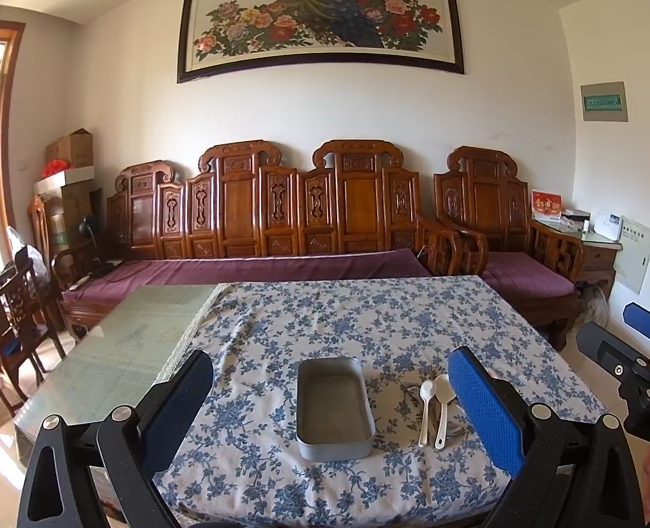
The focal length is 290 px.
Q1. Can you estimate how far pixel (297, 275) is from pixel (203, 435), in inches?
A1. 38.4

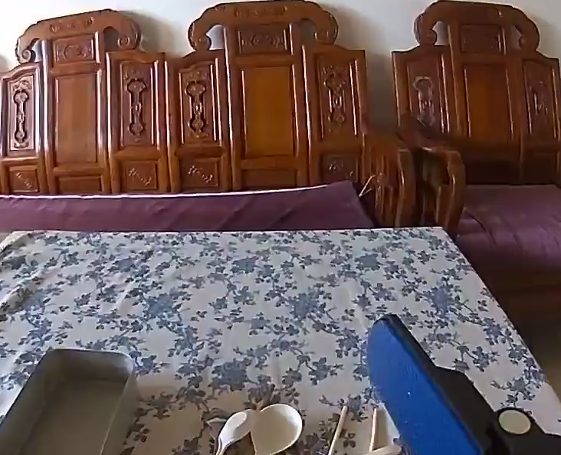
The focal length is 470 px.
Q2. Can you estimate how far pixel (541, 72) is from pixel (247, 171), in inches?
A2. 46.8

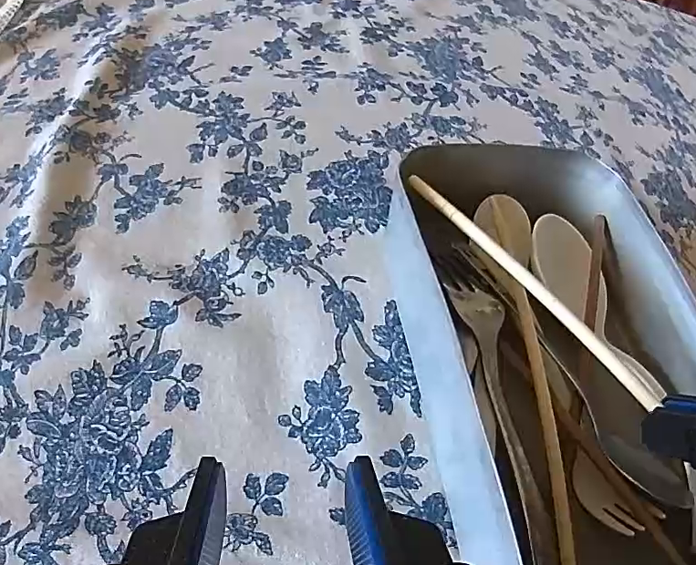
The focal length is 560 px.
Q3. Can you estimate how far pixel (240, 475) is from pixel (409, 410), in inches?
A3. 2.9

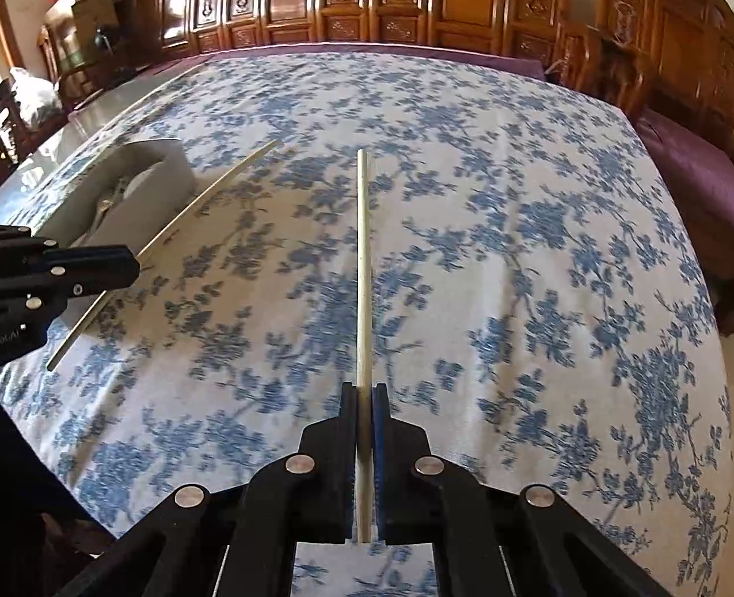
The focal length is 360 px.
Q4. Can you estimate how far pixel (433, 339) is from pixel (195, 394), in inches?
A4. 6.0

